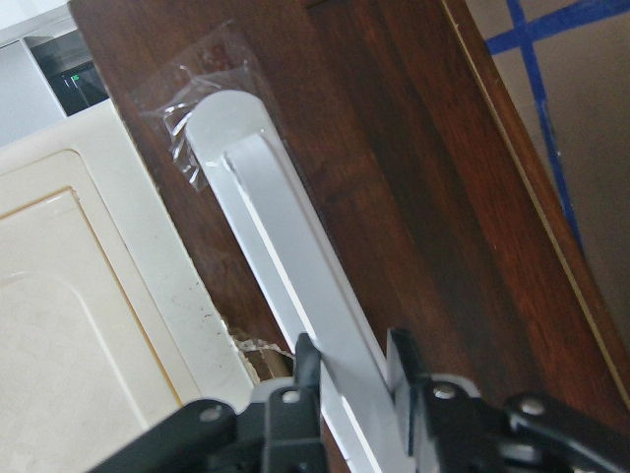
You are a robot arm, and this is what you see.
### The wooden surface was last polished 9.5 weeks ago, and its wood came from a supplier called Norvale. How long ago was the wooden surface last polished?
It was last polished 9.5 weeks ago.

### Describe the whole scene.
A black gripper at the bottom of the view is closed around a long white object with a rounded end, over a dark reddish-brown wooden surface. Crinkled clear plastic lies by the object's far end, and a cream panel with a raised border is on the left. On the right, beyond the edge of the wood, is a brown surface with crossing strips of blue tape.

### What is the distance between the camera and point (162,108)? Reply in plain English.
It's about 0.249 m away.

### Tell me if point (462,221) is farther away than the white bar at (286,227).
yes

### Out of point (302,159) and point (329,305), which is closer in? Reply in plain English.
Point (329,305), it seems.

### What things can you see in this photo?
There is a long white object, some clear plastic, a dark wooden surface, a cream panel, strips of blue tape and a black gripper.

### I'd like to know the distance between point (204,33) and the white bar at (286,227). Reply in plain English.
It comes to 0.160 m.

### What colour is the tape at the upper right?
The tape is blue.

